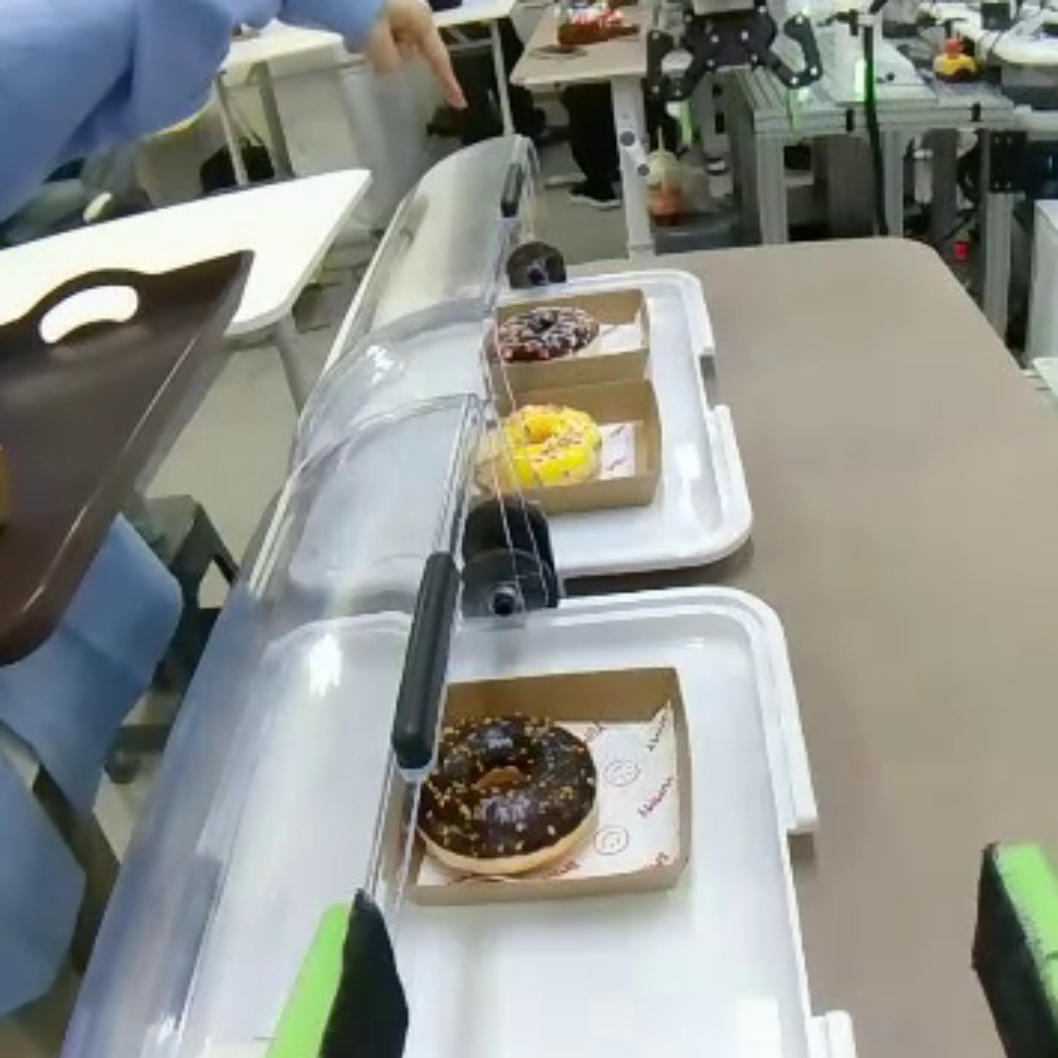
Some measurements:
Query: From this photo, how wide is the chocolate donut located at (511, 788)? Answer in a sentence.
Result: It's about 82 mm across.
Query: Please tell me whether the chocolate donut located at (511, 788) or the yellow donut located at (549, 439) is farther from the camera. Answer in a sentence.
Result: It's the yellow donut.
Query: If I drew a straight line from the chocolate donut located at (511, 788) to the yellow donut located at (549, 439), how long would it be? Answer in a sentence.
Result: It comes to 314 mm.
